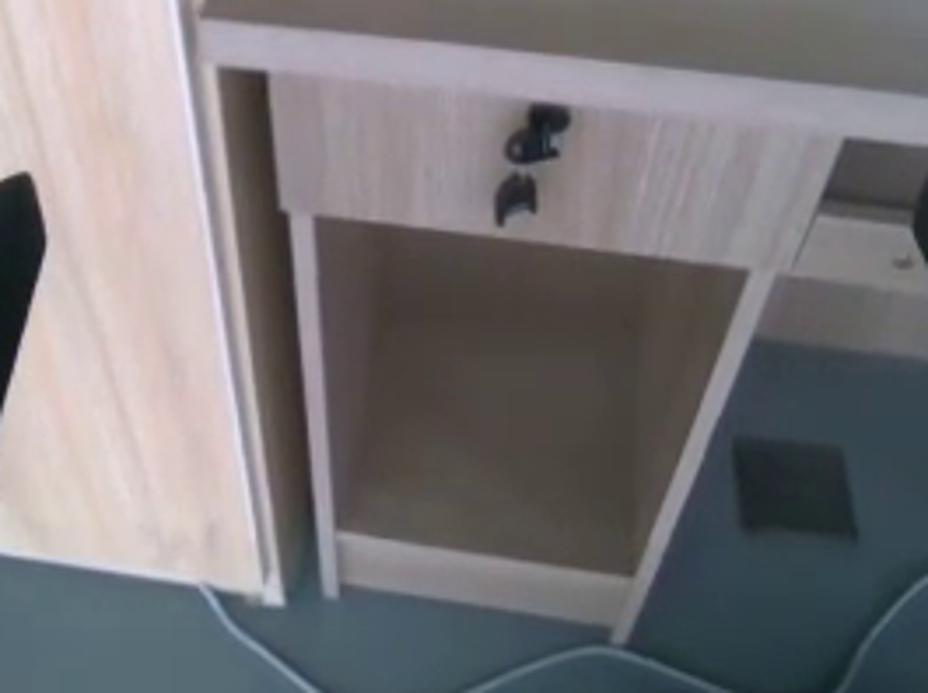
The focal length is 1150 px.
How long is the keyed drawer at pixel (x=667, y=187) in reality? Report lengths in cm. 28.4 cm.
